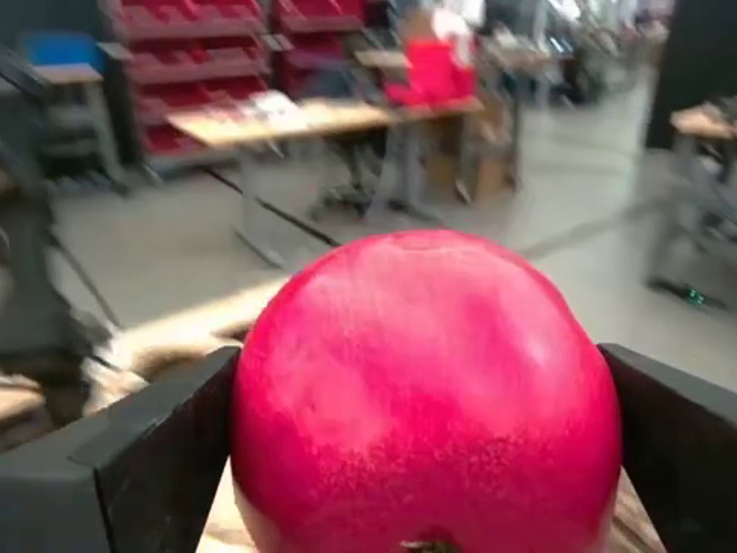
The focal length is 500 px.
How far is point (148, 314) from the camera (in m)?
2.356
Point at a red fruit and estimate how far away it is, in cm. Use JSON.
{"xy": [429, 430], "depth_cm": 7.5}
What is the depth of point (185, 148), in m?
4.131
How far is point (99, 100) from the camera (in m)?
3.617
